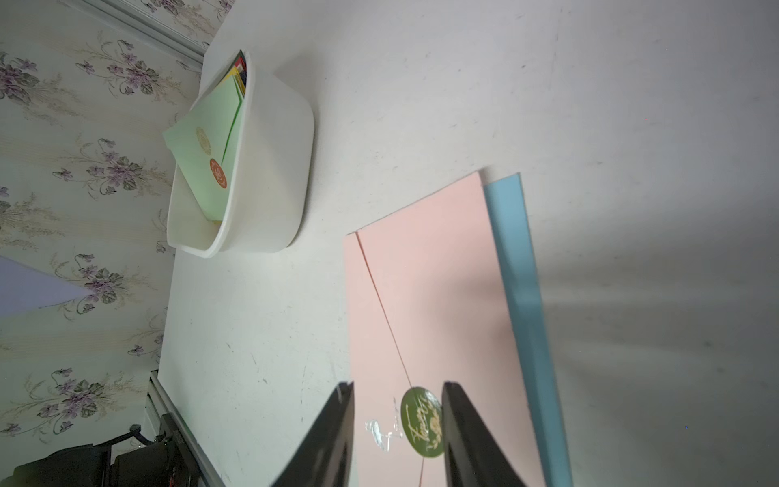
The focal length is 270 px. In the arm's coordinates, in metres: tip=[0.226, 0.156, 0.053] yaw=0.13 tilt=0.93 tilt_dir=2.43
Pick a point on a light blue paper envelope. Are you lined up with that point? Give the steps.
Light blue paper envelope: pixel (514, 270)
Spot straight below the gripper: (462, 369)
Gap right in the image ~ 0.028 m
Gap up in the image ~ 0.044 m
Image right, in the arm's axes = (cos(yaw), sin(yaw)) = (cos(0.13), sin(0.13)) = (0.992, 0.130)
Image up, in the arm's axes = (-sin(yaw), cos(yaw)) = (-0.130, 0.992)
Move = gap right * image right + gap up * image up = 0.028 * (0.992, 0.130) + 0.044 * (-0.130, 0.992) = (0.022, 0.047) m
New position = tip + move = (0.226, 0.156) + (0.022, 0.047) = (0.248, 0.203) m
Distance to move = sqrt(0.022**2 + 0.047**2) = 0.052 m
Lined up (within 0.02 m)? 0.052 >= 0.02, so no
